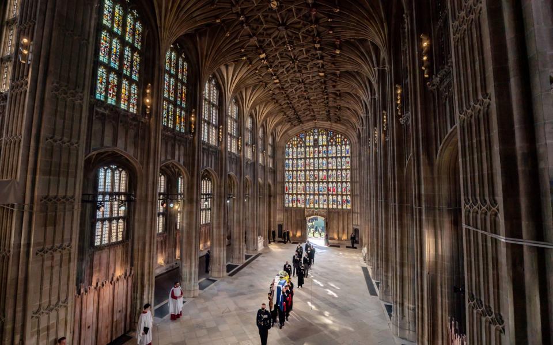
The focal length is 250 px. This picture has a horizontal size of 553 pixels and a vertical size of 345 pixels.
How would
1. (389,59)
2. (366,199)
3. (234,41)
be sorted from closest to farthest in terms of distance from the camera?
1. (389,59)
2. (234,41)
3. (366,199)

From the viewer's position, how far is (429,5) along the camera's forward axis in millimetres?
8141

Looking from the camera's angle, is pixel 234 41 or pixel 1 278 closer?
pixel 1 278

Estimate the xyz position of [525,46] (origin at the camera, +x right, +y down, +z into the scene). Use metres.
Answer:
(3.73, -1.89, 3.74)

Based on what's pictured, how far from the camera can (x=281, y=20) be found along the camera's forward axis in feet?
46.2

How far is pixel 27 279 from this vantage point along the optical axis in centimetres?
655

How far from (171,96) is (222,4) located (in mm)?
5352

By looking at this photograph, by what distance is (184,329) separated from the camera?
1006cm

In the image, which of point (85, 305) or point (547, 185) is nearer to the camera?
point (547, 185)

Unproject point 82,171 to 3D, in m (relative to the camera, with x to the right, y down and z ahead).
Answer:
(-6.21, -0.05, 7.98)

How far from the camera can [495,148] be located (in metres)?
3.92

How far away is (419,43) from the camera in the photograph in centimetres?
831

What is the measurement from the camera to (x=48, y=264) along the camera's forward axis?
23.0ft

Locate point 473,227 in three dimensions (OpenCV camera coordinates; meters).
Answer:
(3.59, 1.00, 4.54)

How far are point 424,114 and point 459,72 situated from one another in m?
3.18

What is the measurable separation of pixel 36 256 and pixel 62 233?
2.59ft

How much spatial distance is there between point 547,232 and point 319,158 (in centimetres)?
3023

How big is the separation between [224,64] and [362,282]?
59.4 feet

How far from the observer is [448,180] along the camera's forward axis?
7.59 meters

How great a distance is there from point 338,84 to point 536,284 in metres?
20.6

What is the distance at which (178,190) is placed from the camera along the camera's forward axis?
59.5 ft

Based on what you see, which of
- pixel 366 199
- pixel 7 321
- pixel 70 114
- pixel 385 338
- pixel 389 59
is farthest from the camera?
pixel 366 199
